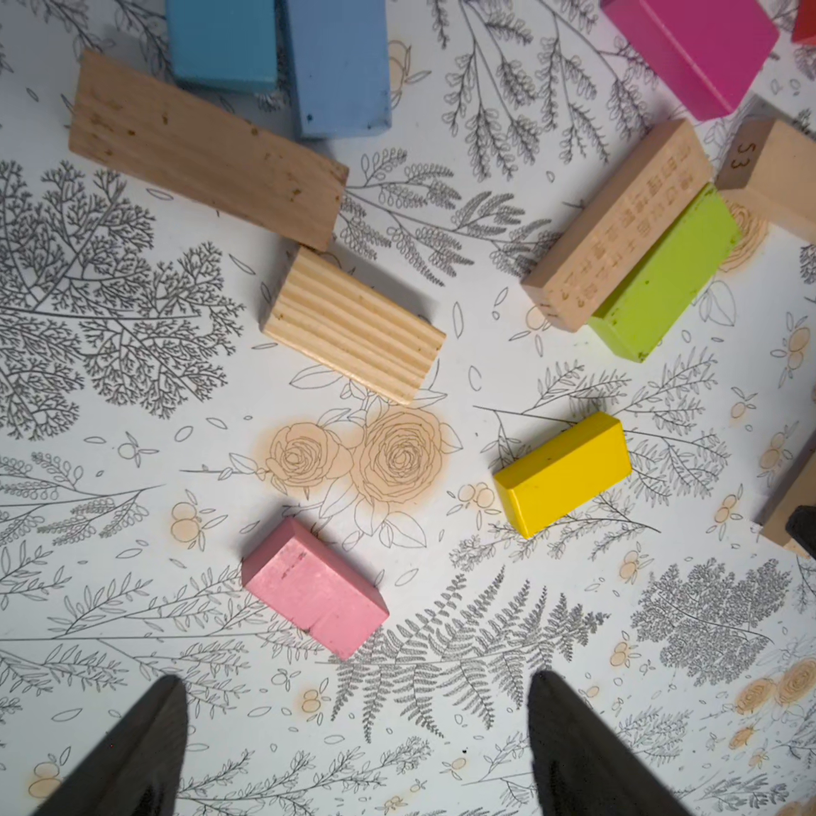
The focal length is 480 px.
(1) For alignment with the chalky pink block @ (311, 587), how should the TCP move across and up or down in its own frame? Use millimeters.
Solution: left by 16 millimeters, then down by 53 millimeters
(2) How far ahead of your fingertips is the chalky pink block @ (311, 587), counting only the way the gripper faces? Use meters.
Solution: 0.081 meters
